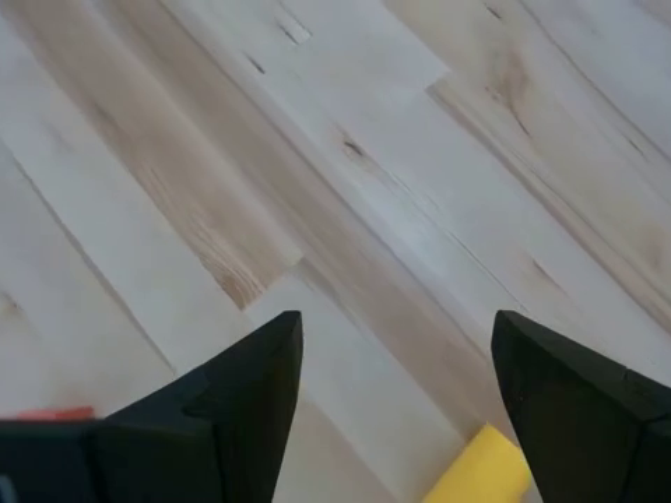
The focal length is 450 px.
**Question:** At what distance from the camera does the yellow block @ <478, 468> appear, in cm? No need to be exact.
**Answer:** 19 centimetres

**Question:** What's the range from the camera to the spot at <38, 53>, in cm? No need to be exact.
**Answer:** 28 centimetres

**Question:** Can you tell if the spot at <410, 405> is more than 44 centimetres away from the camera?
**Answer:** no

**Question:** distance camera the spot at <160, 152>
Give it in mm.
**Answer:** 258 millimetres

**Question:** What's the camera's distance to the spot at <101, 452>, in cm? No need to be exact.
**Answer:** 4 centimetres

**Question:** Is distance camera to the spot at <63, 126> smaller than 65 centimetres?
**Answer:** yes

